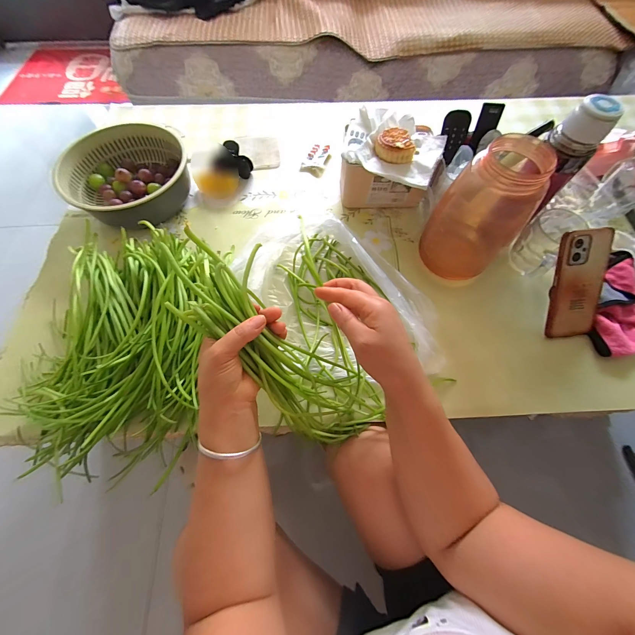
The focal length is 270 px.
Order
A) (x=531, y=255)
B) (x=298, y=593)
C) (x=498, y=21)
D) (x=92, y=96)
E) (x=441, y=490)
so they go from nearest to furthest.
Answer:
(x=441, y=490) → (x=298, y=593) → (x=531, y=255) → (x=498, y=21) → (x=92, y=96)

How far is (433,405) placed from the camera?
0.274 metres

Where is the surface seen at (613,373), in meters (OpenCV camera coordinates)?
(0.461, 0.087, 0.427)

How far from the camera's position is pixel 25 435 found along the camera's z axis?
14.69 inches

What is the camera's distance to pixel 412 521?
324 millimetres

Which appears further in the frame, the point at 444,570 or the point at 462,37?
the point at 462,37

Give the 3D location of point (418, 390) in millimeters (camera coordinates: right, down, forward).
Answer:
(98, 71, 267)

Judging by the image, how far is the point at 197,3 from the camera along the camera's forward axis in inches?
40.28

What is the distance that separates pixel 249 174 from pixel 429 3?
1221 millimetres

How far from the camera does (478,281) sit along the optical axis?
18.56 inches

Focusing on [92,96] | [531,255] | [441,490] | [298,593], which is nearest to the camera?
[441,490]

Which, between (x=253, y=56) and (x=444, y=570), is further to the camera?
(x=253, y=56)

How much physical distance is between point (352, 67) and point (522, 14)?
580 millimetres

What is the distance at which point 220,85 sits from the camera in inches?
38.26

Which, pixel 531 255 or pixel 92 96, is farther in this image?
pixel 92 96

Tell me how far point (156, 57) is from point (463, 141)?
3.628 feet

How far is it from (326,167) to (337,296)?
0.433 m

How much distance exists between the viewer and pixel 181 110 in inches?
26.48

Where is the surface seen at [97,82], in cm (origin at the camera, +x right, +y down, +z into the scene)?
(-134.9, -144.1, 168.0)

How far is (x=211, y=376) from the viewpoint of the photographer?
276 mm

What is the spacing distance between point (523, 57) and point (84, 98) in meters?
2.254

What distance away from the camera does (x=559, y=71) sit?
1007 mm

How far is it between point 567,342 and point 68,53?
2971 millimetres
